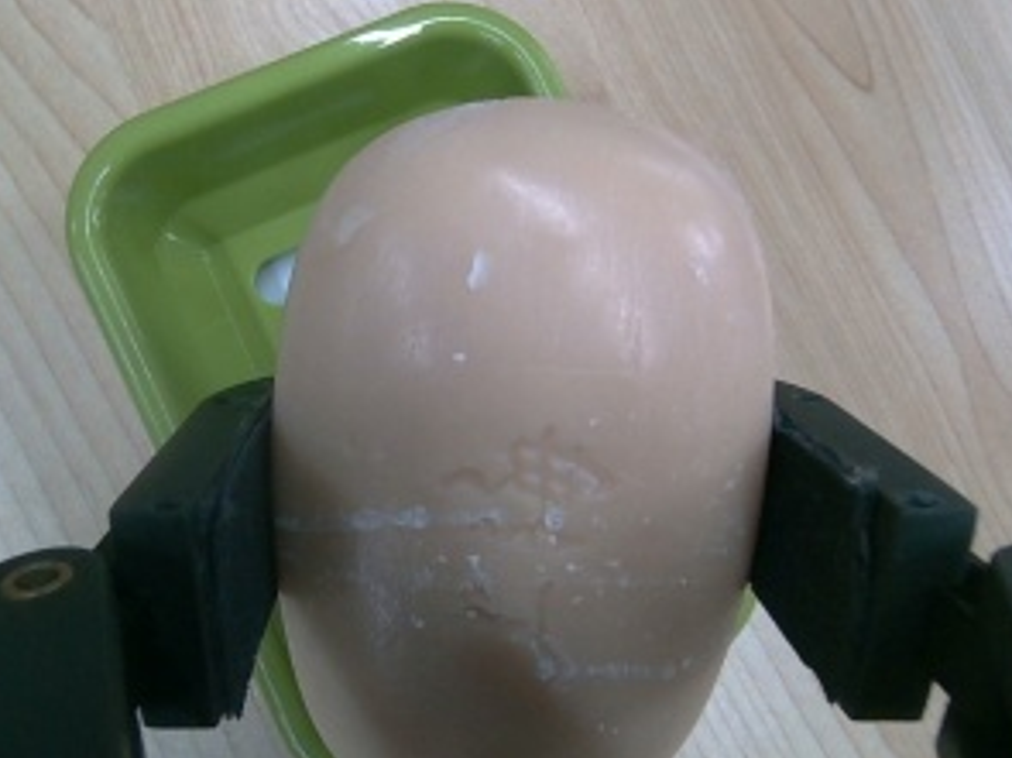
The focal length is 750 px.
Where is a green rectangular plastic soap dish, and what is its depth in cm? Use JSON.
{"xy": [200, 183], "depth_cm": 14.3}
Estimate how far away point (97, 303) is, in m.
0.13
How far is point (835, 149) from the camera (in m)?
0.18
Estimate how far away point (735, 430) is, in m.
0.07
